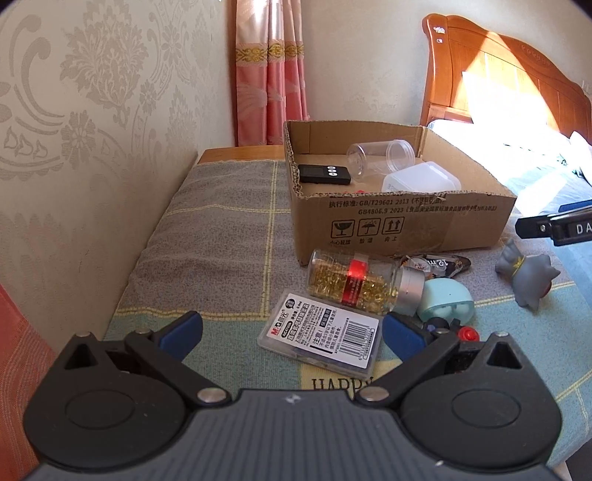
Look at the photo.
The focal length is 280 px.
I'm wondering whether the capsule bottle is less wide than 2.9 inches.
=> yes
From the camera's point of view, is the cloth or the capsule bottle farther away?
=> The cloth, I'd say.
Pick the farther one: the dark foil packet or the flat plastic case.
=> The dark foil packet is the more distant one.
